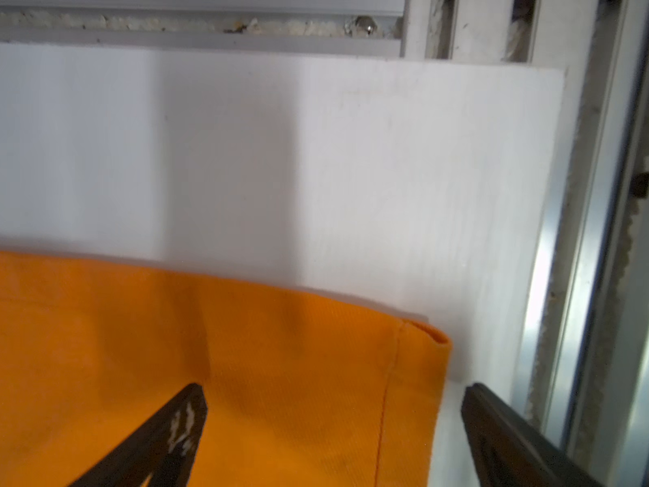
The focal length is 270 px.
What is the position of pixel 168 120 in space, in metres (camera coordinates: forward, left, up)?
(0.108, 0.061, 0.045)

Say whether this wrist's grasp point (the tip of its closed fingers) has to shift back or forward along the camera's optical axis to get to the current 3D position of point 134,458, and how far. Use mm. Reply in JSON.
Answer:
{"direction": "back", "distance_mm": 29}

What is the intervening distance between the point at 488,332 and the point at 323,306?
0.064 metres

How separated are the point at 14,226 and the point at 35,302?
34 millimetres

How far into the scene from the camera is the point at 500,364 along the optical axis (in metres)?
0.104

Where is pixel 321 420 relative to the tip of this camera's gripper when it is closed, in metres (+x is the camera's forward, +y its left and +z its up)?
(0.011, 0.004, -0.014)

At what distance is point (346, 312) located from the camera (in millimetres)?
103

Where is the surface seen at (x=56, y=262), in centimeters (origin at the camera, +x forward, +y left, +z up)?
(11.3, 10.8, -0.7)

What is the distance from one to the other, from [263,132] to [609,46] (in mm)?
133

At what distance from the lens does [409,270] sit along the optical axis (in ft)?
0.342

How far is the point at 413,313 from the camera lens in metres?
0.107

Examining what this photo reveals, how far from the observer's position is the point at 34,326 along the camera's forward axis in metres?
0.119

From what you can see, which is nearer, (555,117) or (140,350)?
(555,117)

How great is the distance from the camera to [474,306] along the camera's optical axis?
0.337 ft

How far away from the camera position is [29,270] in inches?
4.47

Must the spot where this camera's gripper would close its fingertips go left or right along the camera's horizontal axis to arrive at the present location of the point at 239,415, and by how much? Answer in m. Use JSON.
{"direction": "left", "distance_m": 0.037}

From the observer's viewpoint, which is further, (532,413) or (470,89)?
(532,413)

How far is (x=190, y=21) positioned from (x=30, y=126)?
0.258 feet

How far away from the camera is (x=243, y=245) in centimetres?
11.1

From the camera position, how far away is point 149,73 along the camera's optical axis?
0.349 ft

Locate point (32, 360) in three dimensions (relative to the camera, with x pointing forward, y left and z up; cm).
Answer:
(12.1, 12.5, -4.7)

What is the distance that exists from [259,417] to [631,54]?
190 mm

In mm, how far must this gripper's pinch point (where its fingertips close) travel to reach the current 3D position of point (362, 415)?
19

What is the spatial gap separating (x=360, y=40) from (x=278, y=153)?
59 millimetres
